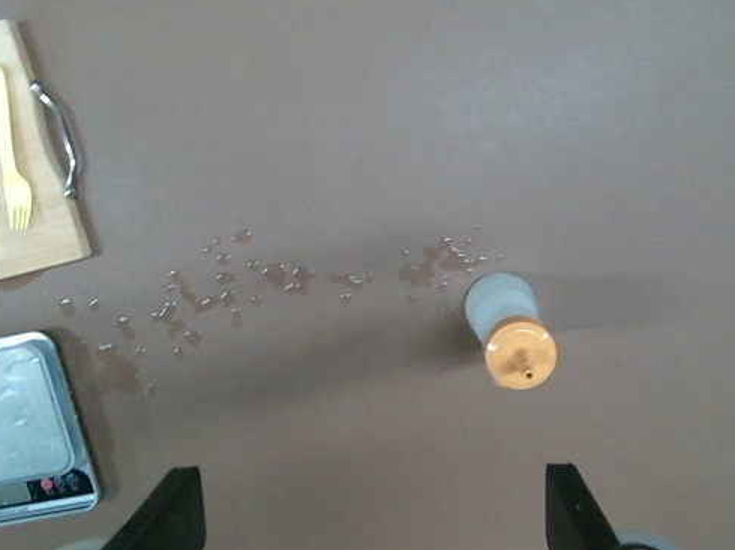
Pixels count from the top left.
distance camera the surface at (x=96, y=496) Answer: Close to 0.657 m.
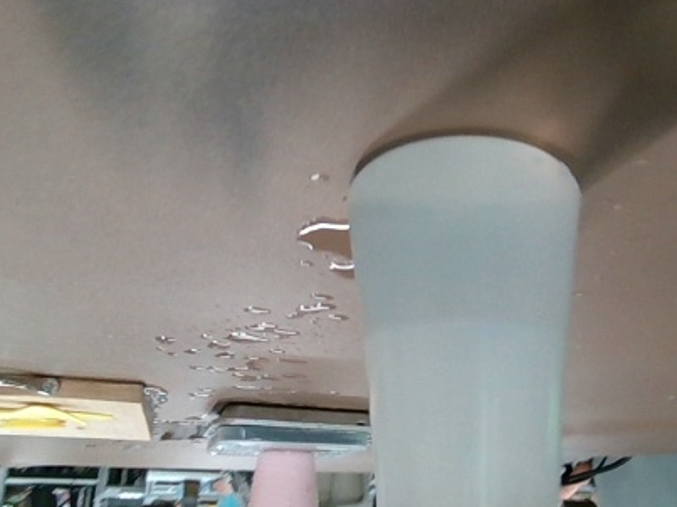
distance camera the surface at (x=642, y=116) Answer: Close to 0.158 m.
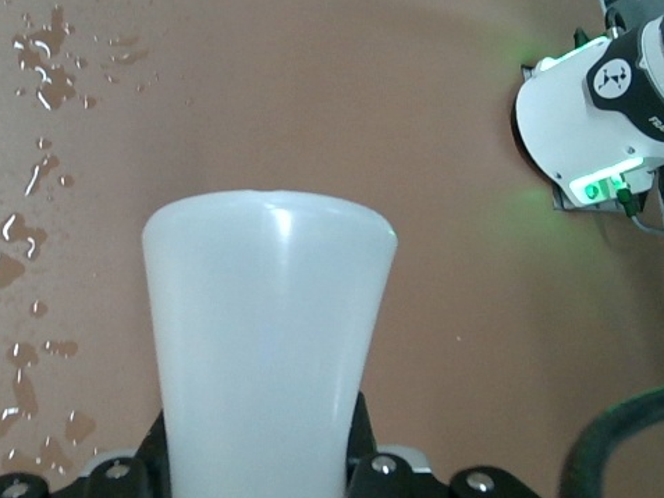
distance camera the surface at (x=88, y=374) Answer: Close to 0.357 m.
